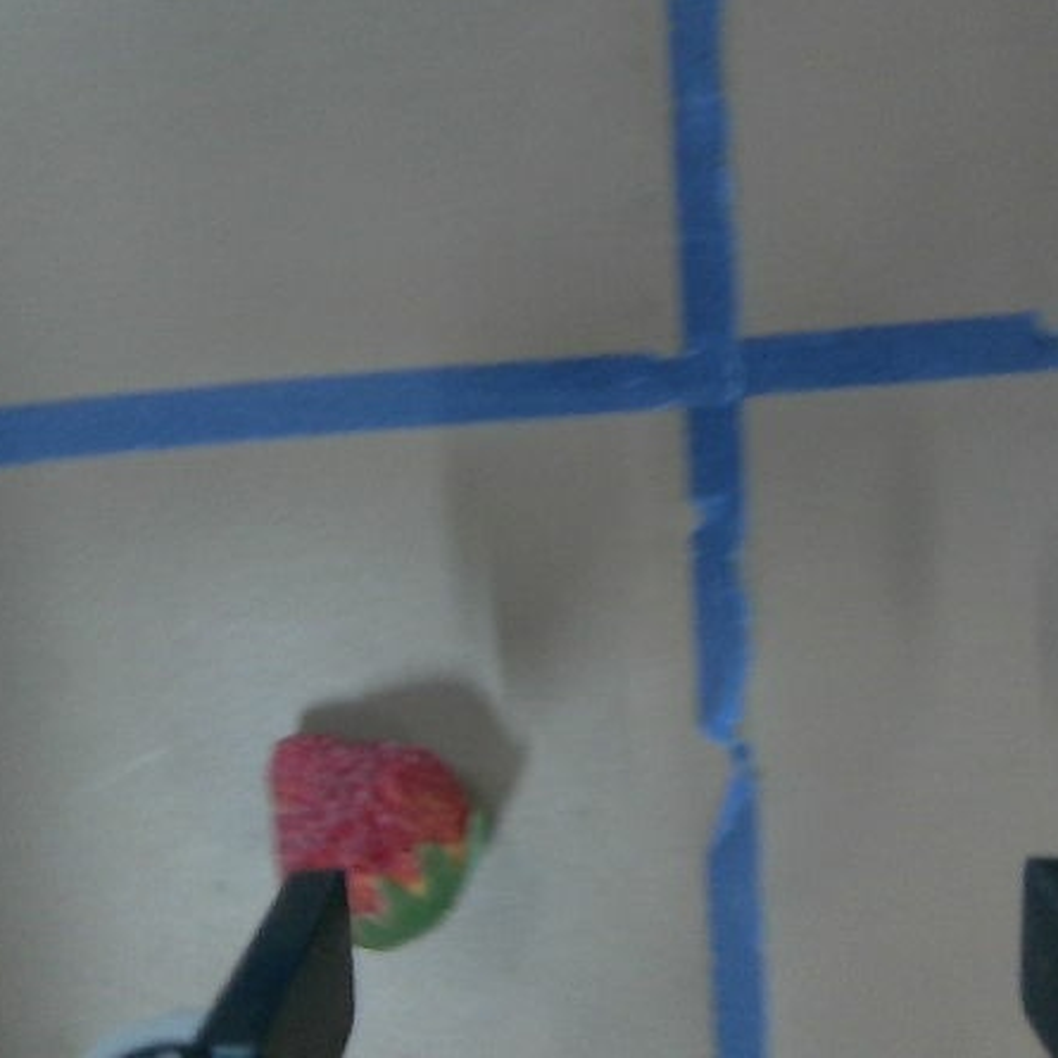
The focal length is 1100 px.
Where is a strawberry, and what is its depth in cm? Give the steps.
Position in the image: (379, 809)
Edge pixels: (276, 841), (483, 841)
Apparent span = 483 - 276 = 207 px
Real span ≈ 3.2 cm
Depth = focal length · real span / apparent span = 1100 · 3.2 / 207 = 17.0 cm
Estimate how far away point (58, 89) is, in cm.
18.3
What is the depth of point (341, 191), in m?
0.183
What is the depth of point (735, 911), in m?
0.193
